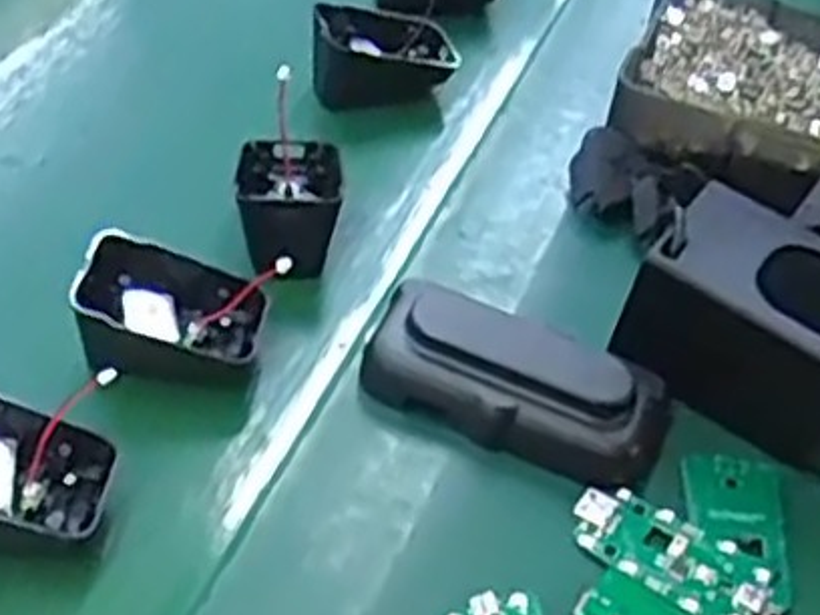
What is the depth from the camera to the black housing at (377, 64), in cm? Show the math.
Edges: (312, 59), (459, 59)
Real size across the view ≈ 7.3 cm
Apparent size = 459 - 312 = 147 px
Focal length ≈ 1250 px
Depth = focal length * real size / apparent size = 1250 * 7.3 / 147 = 62.1 cm
